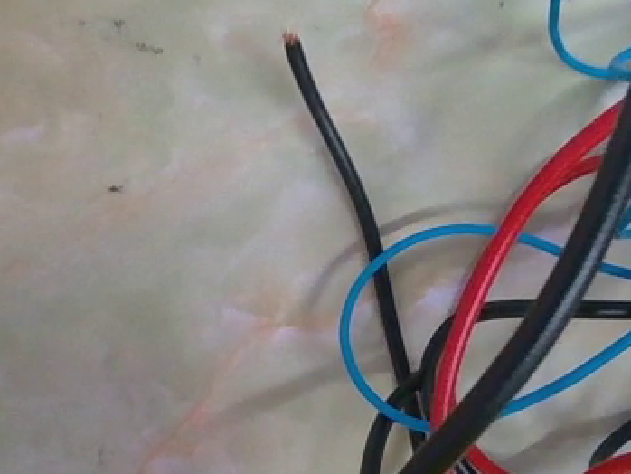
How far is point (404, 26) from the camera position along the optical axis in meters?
0.154

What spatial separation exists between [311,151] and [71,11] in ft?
0.188

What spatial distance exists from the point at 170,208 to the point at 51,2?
0.050m

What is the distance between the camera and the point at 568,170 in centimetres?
13.7

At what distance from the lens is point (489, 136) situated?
0.150 m

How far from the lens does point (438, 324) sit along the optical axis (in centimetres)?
14.3

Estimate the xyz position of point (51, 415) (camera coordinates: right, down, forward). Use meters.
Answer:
(-0.051, 0.035, 0.138)

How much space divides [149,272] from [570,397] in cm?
8.9

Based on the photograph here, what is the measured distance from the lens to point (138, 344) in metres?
0.141

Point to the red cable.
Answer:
[483,266]

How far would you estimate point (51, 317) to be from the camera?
0.464 ft

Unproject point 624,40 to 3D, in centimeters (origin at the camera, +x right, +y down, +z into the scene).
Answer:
(6.8, -4.3, 15.5)

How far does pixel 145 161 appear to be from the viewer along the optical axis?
147 mm

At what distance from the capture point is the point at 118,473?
137mm

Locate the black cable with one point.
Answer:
(630, 158)

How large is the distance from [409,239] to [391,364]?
26 mm
